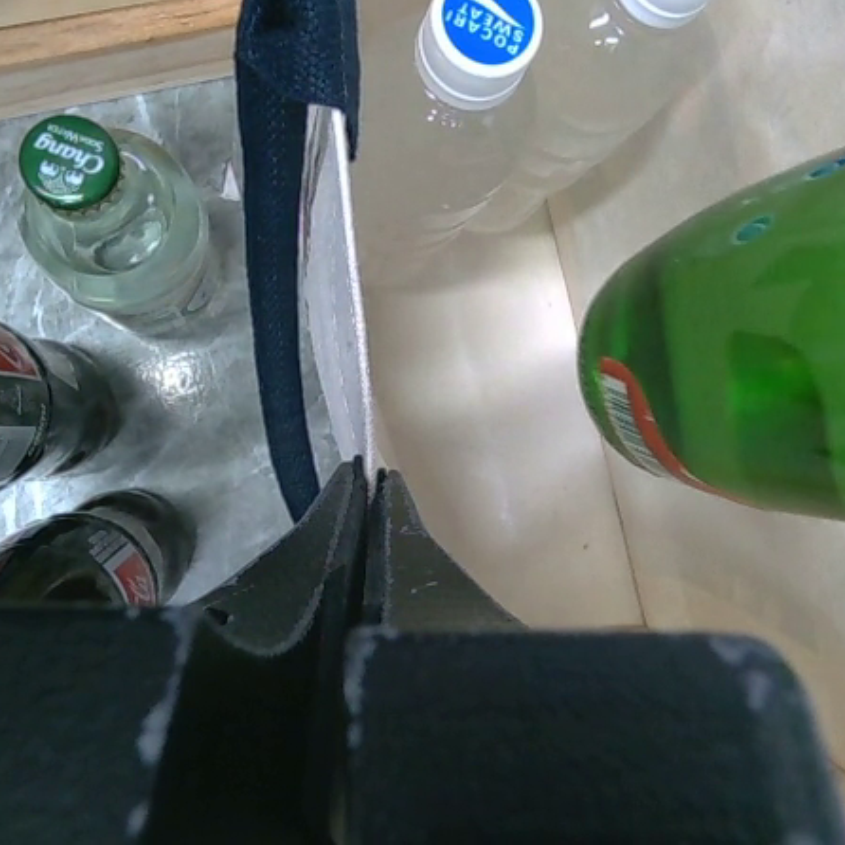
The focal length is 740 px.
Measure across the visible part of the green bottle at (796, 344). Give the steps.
Real span ~ 5.8 cm
Edge pixels: (796, 169), (796, 510)
Span in the image = 510 - 169 = 341 px
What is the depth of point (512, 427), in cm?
40.1
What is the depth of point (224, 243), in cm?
37.9
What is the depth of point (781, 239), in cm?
11.6
